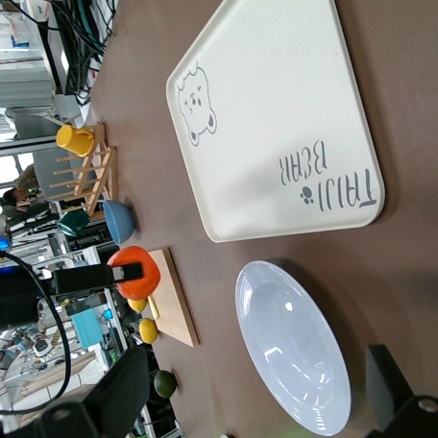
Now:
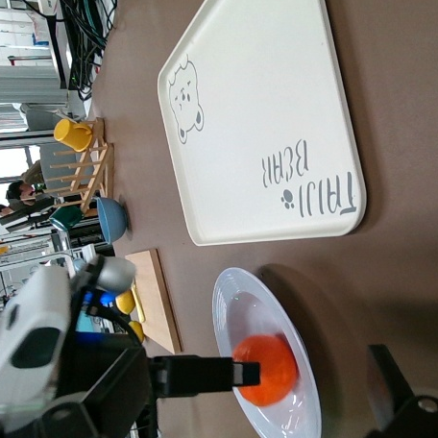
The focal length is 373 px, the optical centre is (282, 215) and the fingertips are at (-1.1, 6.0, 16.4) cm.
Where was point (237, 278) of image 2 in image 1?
[261, 270]
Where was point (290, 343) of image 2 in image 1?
[317, 326]
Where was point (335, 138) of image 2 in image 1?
[353, 139]
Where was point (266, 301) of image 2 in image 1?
[291, 289]
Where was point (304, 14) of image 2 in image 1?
[318, 28]
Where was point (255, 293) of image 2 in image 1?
[278, 283]
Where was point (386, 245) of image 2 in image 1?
[405, 233]
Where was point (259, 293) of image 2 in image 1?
[284, 282]
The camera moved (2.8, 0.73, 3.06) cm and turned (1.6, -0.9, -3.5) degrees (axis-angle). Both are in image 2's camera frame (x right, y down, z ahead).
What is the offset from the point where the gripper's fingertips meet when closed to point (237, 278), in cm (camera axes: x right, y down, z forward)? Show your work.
Same point in image 1: (261, 270)
Lens distortion: small
Corrected for the turn = (261, 270) rotated by (-1.6, 0.9, 3.5) degrees = (263, 279)
Parallax in x = 263 - 237 = 26 px
Pixels from centre = 263 - 282 = -19 px
Depth = (focal length × move right - pixels from centre × move ahead) / parallax = (373 × 2.8 - (-19) × 3.06) / 26 = (1044.4 - (-58.14)) / 26 = 1102.54 / 26 = 42.4 cm
Right of the camera = (x - centre x) × depth / focal length = (237 - 282) × 42.4 / 373 = -5.1 cm
Down from the camera = (y - centre y) × depth / focal length = (278 - 215) × 42.4 / 373 = 7.2 cm
From the fingertips = (right, down, depth) - fingertips = (-5.1, 7.2, 42.4) - (-1.1, 6.0, 16.4) = (-4.0, 1.2, 26.0) cm
Would closing now pinch that exact spot? no
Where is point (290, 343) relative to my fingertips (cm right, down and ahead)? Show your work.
Same point in image 1: (317, 326)
Lens distortion: small
Corrected for the turn = (317, 326) rotated by (-1.6, 0.9, 3.5) degrees = (316, 340)
Parallax in x = 316 - 290 = 26 px
Pixels from centre = 316 - 282 = 34 px
Depth = (focal length × move right - pixels from centre × move ahead) / parallax = (373 × 2.8 - 34 × 3.06) / 26 = (1044.4 - 104.04) / 26 = 940.36 / 26 = 36.2 cm
Right of the camera = (x - centre x) × depth / focal length = (290 - 282) × 36.2 / 373 = 0.8 cm
Down from the camera = (y - centre y) × depth / focal length = (343 - 215) × 36.2 / 373 = 12.4 cm
From the fingertips = (right, down, depth) - fingertips = (0.8, 12.4, 36.2) - (-1.1, 6.0, 16.4) = (1.9, 6.4, 19.8) cm
Would closing now pinch that exact spot? no
